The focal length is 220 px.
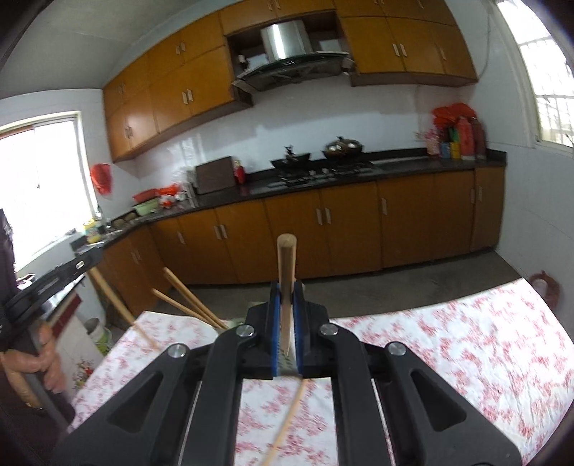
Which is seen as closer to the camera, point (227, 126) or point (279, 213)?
point (279, 213)

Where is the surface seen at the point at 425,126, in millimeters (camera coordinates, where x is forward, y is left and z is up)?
(1479, -1216, 938)

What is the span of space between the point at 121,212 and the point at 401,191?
8.518 ft

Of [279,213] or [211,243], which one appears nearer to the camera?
[279,213]

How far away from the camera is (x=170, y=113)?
146.7 centimetres

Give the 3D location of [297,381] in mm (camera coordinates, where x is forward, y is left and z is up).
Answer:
(336, -20, -269)

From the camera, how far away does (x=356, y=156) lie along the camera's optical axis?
1436 millimetres

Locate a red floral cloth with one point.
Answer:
[466,344]

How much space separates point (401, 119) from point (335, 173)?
0.867 m

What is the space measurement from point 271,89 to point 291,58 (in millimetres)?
544

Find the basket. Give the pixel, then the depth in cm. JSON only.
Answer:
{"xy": [287, 364], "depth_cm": 33.7}

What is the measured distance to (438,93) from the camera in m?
1.320

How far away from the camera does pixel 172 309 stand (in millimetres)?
1606

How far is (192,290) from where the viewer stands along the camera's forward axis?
1.862m

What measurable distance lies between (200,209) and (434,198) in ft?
5.428

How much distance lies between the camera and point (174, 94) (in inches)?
54.73

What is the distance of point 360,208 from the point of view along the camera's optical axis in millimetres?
1346

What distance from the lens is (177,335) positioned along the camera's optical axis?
0.492m

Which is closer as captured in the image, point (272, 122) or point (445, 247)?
point (445, 247)
